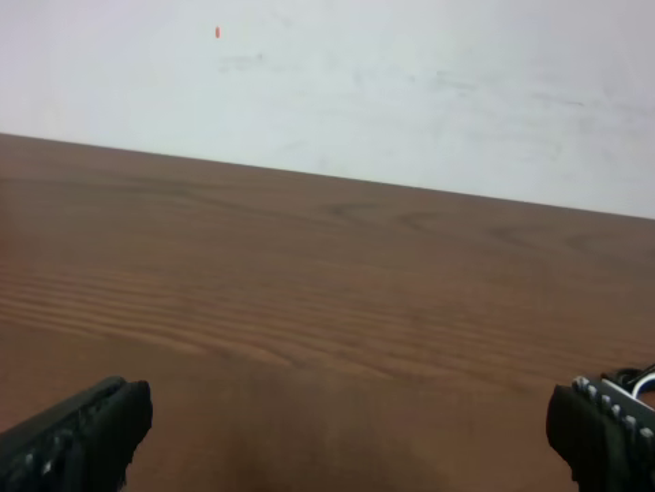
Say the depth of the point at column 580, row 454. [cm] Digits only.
8.9
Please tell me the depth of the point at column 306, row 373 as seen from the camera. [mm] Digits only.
312
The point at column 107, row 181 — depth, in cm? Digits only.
53.3
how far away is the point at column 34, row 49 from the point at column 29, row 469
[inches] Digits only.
25.7
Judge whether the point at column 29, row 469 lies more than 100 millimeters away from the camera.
No
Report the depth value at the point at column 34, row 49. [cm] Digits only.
56.6
